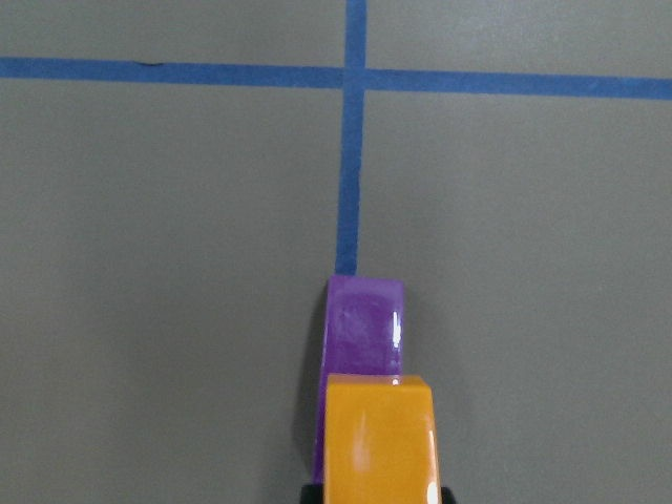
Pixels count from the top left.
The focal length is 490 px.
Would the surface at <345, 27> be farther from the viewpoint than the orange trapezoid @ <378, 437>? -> yes
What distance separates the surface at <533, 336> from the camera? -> ~0.22m
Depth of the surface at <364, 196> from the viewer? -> ~0.22m
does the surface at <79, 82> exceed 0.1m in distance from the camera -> yes
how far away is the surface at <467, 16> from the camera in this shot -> ~0.23m
